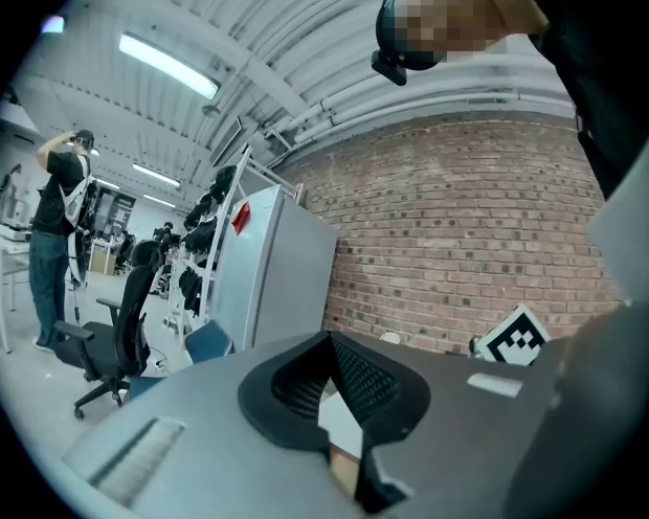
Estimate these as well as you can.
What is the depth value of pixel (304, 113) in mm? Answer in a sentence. Its depth is about 1077 mm.
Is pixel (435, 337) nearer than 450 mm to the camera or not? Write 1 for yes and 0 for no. 0
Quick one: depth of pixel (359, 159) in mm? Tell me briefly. 1156 mm from the camera.
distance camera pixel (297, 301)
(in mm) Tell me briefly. Maybe 792 mm.
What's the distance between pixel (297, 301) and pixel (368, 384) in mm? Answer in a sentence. The distance is about 758 mm.
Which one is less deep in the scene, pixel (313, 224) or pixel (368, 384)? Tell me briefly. Pixel (368, 384), I think.
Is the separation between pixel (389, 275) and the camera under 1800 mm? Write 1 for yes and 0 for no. 1
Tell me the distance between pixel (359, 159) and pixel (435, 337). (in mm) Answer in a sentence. My estimate is 1345 mm.
